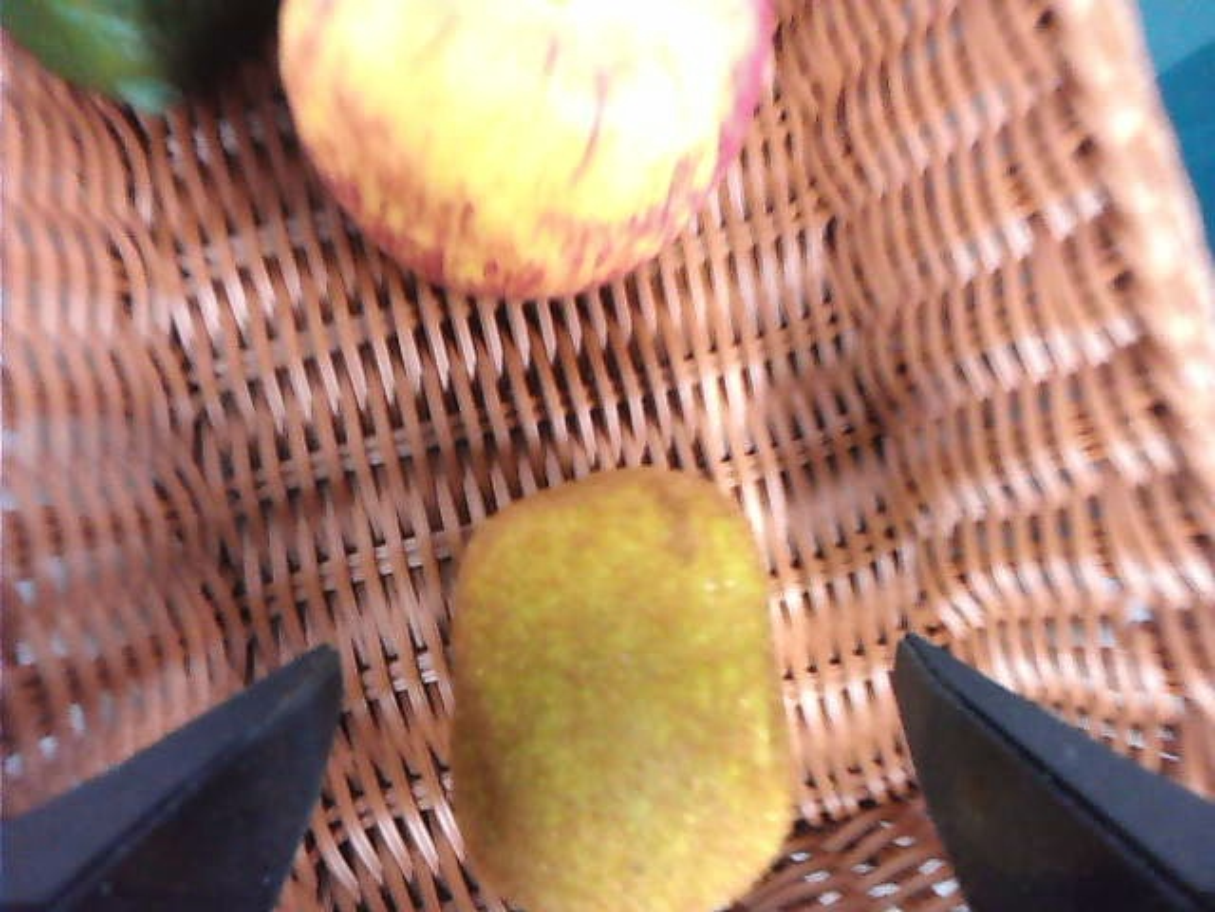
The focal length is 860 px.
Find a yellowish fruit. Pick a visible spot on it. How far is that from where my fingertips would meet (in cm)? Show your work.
Where the fingertips would meet: pixel (628, 664), depth ≈ 12.3 cm
Yellowish fruit: pixel (619, 694), depth ≈ 11.7 cm
Ahead = object depth − fingertip depth = 11.7 − 12.3 = -0.6 cm
Right of the fingertips ≈ -0.1 cm
Down from the fingertips ≈ 0.3 cm
Total distance = √(ahead² + right² + down²) = √((-0.6)² + (-0.1)² + 0.3²) = 0.7 cm
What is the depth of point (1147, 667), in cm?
13.9
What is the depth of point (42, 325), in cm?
13.4
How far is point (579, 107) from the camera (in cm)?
10.4
